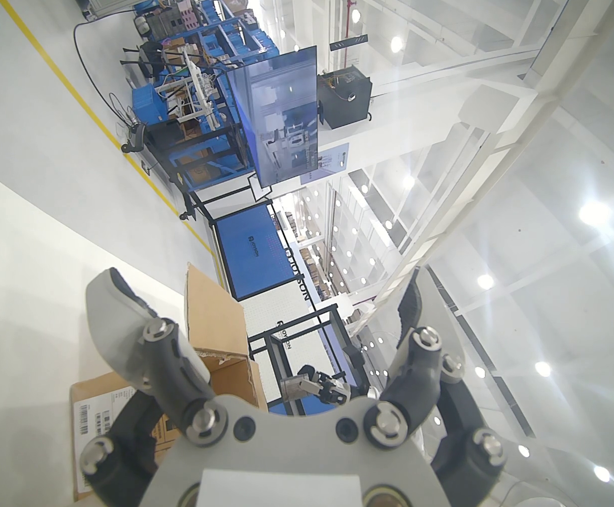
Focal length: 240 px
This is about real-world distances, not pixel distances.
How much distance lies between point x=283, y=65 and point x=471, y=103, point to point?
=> roughly 315.1 cm
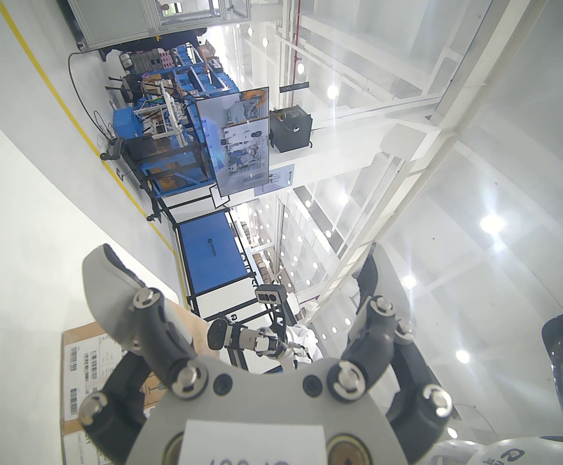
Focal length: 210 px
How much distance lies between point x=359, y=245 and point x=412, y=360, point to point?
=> roughly 567.4 cm
